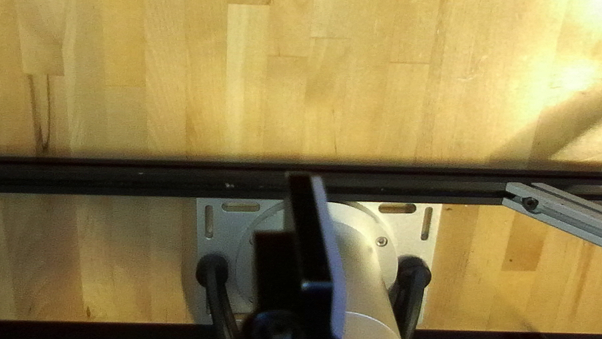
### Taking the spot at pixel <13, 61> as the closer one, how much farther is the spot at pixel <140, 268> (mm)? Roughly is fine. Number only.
90

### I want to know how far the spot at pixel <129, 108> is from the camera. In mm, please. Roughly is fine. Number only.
485

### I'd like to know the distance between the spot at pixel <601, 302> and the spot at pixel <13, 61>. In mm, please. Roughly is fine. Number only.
498

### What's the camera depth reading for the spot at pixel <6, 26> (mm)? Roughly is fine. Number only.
449

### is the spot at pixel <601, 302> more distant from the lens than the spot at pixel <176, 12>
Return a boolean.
True

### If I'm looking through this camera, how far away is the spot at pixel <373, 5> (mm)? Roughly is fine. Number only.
464

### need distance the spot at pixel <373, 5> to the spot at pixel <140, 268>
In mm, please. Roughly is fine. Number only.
270

